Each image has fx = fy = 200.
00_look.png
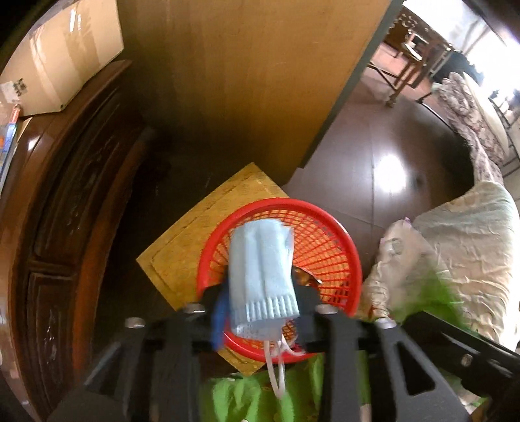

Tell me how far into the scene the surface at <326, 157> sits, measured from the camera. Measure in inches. 28.8
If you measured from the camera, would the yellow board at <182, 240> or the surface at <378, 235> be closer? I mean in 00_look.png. yellow board at <182, 240>
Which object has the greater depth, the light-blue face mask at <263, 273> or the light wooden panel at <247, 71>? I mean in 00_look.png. light wooden panel
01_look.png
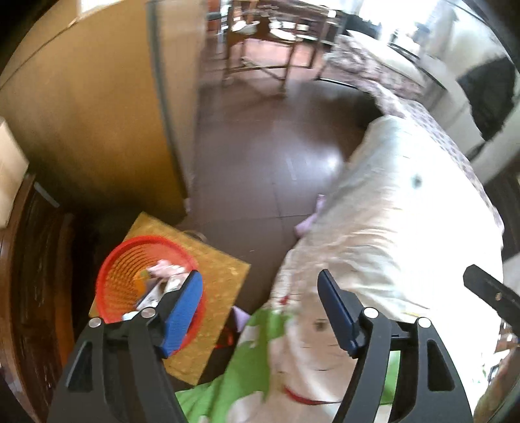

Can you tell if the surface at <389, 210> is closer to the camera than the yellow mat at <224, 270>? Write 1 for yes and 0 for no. 1
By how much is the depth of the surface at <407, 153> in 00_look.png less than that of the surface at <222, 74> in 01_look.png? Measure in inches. 16.0
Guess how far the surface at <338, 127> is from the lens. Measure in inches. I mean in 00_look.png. 31.3
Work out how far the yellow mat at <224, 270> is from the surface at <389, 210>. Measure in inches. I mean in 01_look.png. 15.9
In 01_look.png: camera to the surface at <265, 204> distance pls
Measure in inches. 31.2
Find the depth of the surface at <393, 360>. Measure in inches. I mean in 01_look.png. 4.3
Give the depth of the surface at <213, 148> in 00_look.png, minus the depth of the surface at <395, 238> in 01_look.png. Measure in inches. 14.9
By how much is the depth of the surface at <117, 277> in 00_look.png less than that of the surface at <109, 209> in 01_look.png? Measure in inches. 3.2
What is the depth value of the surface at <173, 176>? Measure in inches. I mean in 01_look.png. 20.5
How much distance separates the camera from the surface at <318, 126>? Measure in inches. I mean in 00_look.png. 15.7
